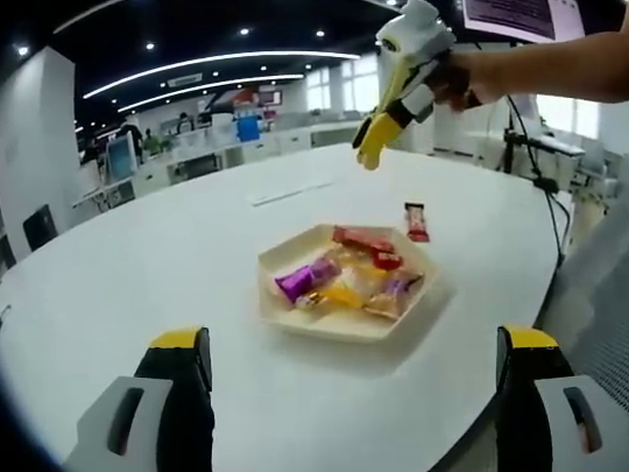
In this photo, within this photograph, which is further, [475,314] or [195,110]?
[195,110]

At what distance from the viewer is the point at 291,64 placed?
541.0 cm

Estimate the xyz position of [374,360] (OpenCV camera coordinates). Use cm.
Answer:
(5.1, 11.4, 19.9)

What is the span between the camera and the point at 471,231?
369 millimetres

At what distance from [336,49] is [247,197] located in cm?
580.2

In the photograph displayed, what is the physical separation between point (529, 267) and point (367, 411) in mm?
303

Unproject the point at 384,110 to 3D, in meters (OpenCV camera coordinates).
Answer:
(0.074, -0.138, 0.236)

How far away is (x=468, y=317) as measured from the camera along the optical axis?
0.216 metres

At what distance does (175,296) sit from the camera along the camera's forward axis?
309mm

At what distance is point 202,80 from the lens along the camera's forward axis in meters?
5.016

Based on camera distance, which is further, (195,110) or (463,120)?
(195,110)

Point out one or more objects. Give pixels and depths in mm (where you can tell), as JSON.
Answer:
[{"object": "white round table", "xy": [135, 262]}, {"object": "beige hexagonal tray", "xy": [287, 310], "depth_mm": 264}, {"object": "stand", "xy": [509, 152], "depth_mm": 775}]

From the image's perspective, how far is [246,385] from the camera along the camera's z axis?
0.189 m

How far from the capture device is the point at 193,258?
1.310 ft

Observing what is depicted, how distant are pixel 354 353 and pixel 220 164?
3432mm

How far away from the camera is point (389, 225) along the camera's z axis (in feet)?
1.394

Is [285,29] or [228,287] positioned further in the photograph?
[285,29]

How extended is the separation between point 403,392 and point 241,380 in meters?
0.144
